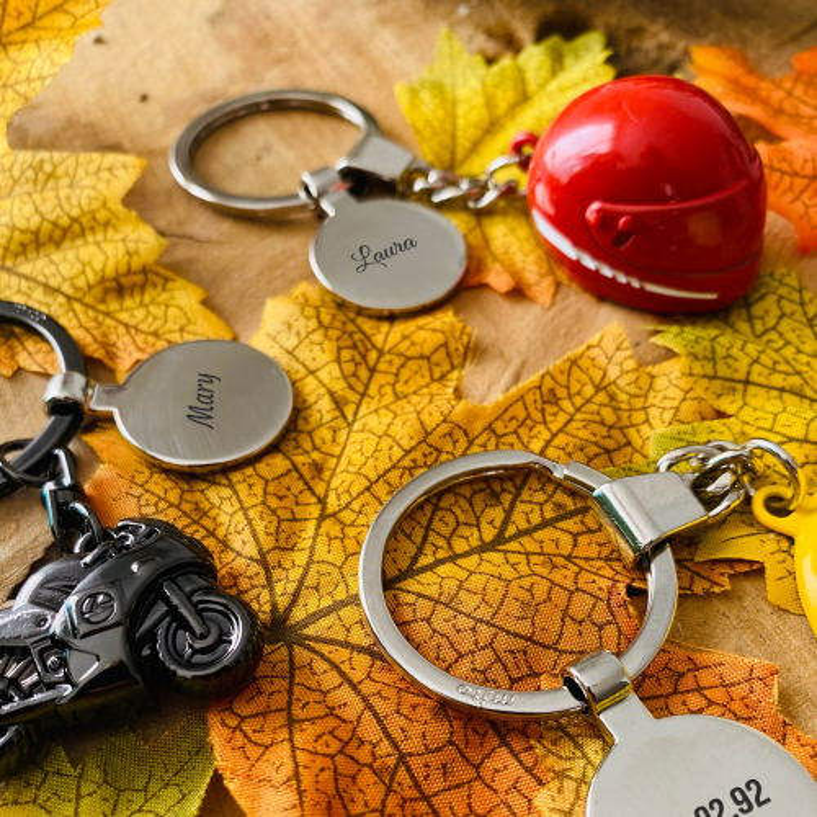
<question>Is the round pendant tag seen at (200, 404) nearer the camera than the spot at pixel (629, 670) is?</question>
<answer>No.</answer>
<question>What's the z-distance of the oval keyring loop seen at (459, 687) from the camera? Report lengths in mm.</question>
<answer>157</answer>
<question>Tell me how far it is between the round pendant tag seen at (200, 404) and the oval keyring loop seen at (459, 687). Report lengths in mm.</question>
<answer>56</answer>
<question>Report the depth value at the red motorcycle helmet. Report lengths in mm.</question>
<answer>188</answer>
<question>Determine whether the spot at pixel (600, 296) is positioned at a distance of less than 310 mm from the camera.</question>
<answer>Yes.</answer>
